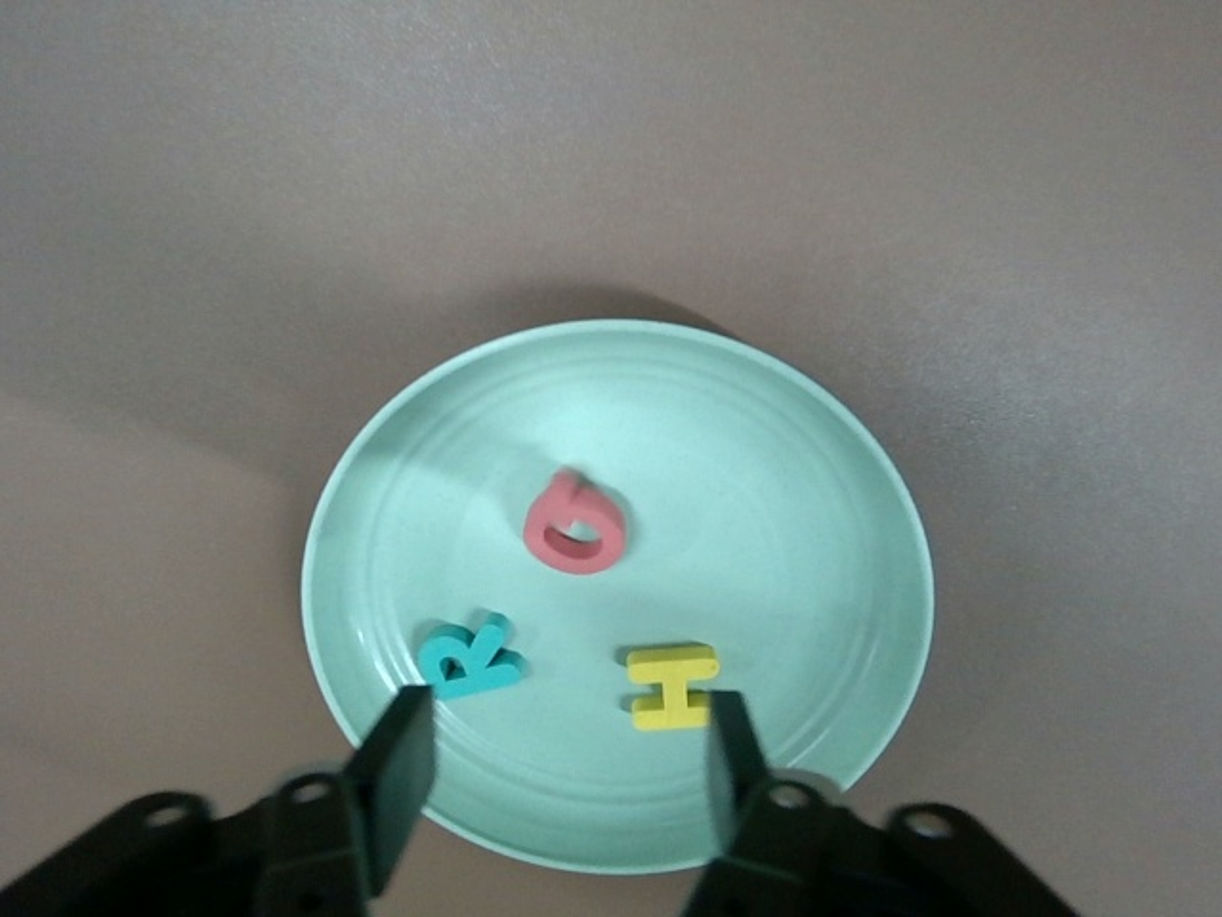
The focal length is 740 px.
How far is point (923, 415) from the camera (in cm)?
23.8
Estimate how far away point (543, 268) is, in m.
0.22
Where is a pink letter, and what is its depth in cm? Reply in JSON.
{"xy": [577, 524], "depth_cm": 24.7}
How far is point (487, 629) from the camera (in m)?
0.25
